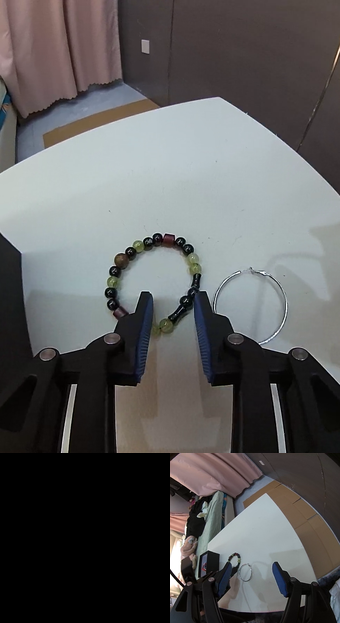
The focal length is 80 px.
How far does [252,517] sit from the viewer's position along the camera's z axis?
279 millimetres

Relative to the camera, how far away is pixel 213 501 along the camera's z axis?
0.930 meters

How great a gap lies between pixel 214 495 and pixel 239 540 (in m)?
1.290

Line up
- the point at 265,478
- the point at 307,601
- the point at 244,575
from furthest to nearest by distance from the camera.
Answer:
the point at 265,478, the point at 244,575, the point at 307,601

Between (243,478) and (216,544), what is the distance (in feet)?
4.783

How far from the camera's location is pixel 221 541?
0.354 metres

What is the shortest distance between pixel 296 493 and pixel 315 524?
44.2 centimetres

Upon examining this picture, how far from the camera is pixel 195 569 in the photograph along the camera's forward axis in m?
0.467

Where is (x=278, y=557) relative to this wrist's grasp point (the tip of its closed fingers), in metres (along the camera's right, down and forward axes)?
(0.058, -0.001, 0.045)

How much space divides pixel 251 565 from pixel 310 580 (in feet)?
0.509

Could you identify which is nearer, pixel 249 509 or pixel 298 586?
pixel 298 586

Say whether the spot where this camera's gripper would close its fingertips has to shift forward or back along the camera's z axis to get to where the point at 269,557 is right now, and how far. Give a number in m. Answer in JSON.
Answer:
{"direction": "forward", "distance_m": 0.060}

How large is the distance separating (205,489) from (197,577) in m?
1.385

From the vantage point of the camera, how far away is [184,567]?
9.8 cm

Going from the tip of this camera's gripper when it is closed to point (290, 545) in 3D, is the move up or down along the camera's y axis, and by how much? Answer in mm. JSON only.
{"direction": "up", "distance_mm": 30}

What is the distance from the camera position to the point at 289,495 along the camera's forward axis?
77.1 cm

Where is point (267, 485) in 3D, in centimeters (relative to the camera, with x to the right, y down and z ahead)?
(21.3, -86.0, 110.5)

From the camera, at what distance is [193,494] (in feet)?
5.556

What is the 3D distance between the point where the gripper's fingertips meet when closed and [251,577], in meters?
0.089

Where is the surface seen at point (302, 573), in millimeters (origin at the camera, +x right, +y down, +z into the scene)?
(93, 66, 126)

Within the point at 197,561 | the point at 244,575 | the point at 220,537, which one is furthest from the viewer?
the point at 197,561

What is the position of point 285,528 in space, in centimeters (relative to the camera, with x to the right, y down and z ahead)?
(7.5, -2.3, 18.6)

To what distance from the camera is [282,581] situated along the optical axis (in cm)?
7.4

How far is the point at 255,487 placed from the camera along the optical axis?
130.3 cm

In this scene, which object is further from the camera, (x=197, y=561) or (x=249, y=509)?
(x=197, y=561)

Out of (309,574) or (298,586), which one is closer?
(298,586)

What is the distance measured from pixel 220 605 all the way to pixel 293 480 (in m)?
1.033
